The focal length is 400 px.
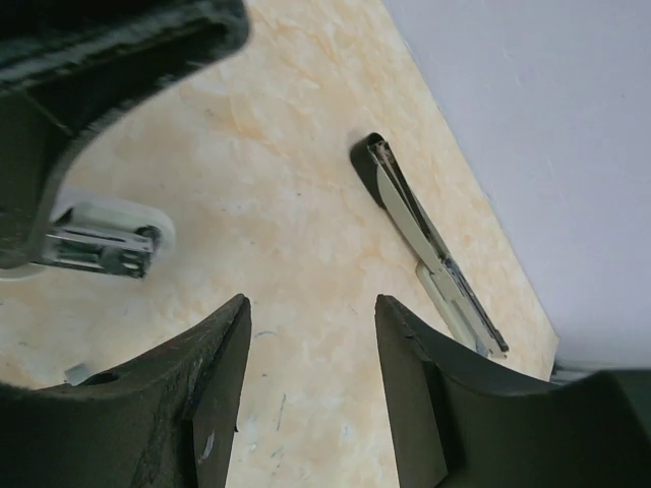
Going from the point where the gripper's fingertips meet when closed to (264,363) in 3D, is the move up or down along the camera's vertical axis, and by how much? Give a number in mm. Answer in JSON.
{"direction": "down", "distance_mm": 59}

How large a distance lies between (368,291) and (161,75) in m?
0.298

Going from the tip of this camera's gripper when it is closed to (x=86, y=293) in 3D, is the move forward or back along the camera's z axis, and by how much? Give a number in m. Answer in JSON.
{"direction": "forward", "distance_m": 0.058}

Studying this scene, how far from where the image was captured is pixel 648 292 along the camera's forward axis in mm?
489

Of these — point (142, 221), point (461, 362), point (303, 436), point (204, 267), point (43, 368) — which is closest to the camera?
point (461, 362)

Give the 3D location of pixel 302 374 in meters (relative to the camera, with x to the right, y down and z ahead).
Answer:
(-0.017, 0.093, 0.291)

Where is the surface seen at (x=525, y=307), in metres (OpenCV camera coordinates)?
(0.279, 0.084, 0.553)

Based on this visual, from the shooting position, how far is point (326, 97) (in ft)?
1.122

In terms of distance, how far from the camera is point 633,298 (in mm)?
505

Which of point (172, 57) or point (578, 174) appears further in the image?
point (578, 174)

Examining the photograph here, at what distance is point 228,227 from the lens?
266 mm

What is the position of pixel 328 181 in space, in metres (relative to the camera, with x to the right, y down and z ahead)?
(0.002, -0.055, 0.331)

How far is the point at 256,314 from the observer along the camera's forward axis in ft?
0.892

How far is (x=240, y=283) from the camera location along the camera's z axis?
0.874 ft

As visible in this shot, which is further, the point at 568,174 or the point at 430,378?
the point at 568,174

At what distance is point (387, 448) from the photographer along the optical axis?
0.339 meters

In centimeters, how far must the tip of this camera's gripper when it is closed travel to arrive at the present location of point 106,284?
13.1

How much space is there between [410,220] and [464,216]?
0.470 feet

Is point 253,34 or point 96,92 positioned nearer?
point 96,92

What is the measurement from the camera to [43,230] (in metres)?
0.115

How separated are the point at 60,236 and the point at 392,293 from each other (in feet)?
0.929

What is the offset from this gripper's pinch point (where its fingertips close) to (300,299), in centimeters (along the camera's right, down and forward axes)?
(-1.5, 1.9, 14.9)

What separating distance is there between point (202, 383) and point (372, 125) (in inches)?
13.21

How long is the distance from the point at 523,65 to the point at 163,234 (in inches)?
15.54

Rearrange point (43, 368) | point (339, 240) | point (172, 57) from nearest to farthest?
point (172, 57) < point (43, 368) < point (339, 240)

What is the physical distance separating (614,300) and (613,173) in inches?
7.79

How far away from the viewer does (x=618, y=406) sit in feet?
0.115
